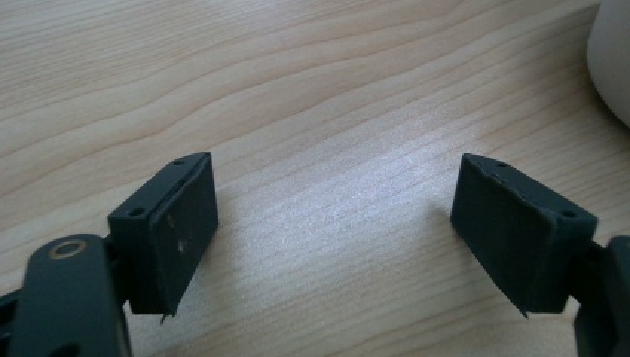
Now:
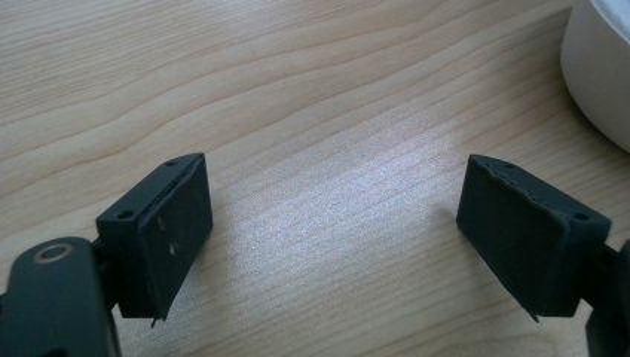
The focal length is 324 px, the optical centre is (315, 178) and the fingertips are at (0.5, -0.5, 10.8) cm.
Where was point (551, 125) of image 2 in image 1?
[577, 118]
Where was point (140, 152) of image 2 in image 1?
[176, 134]
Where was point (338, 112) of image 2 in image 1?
[365, 101]
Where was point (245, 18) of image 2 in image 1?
[276, 9]
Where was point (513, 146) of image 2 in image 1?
[538, 138]
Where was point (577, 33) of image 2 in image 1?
[604, 28]
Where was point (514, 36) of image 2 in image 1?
[541, 31]
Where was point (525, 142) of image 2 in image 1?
[550, 134]
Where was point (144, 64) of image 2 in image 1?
[178, 51]
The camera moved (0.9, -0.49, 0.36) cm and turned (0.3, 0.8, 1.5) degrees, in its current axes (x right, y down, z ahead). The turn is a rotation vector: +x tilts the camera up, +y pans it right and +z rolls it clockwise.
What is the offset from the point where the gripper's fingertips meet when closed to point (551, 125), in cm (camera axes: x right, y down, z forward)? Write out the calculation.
Match in image 1: (577, 118)
Lens distortion: small
Without the rotation = (577, 118) rotated by (-0.3, -0.8, -1.5) degrees = (568, 114)
Shift in x = 568 − 551 = 17 px
Pixels from centre = 568 − 315 = 253 px
Depth = (focal length × move right − pixels from centre × move ahead) ÷ shift = (324 × 0.9 − 253 × 0.36) ÷ 17 = (291.6 − 91.08) ÷ 17 = 200.52 ÷ 17 = 11.8 cm
Right of the camera = (x − centre x) × depth ÷ focal length = (551 − 315) × 11.8 ÷ 324 = 8.6 cm
Down from the camera = (y − centre y) × depth ÷ focal length = (125 − 178) × 11.8 ÷ 324 = -1.9 cm
From the fingertips = (right, down, depth) − fingertips = (8.6, -1.9, 11.8) − (0.5, -0.5, 10.8) = (8.1, -1.4, 1.0) cm
Is that point where the fingertips would close? no
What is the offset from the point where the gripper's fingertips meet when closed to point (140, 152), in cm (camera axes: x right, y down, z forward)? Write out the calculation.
Match in image 1: (176, 134)
Lens distortion: small
Without the rotation = (176, 134) rotated by (-0.3, -0.8, -1.5) degrees = (170, 139)
Shift in x = 170 − 140 = 30 px
Pixels from centre = 170 − 315 = -145 px
Depth = (focal length × move right − pixels from centre × move ahead) ÷ shift = (324 × 0.9 − (-145) × 0.36) ÷ 30 = (291.6 − (-52.2)) ÷ 30 = 343.8 ÷ 30 = 11.5 cm
Right of the camera = (x − centre x) × depth ÷ focal length = (140 − 315) × 11.5 ÷ 324 = -6.2 cm
Down from the camera = (y − centre y) × depth ÷ focal length = (152 − 178) × 11.5 ÷ 324 = -0.9 cm
From the fingertips = (right, down, depth) − fingertips = (-6.2, -0.9, 11.5) − (0.5, -0.5, 10.8) = (-6.7, -0.4, 0.7) cm
Is that point where the fingertips would close? no
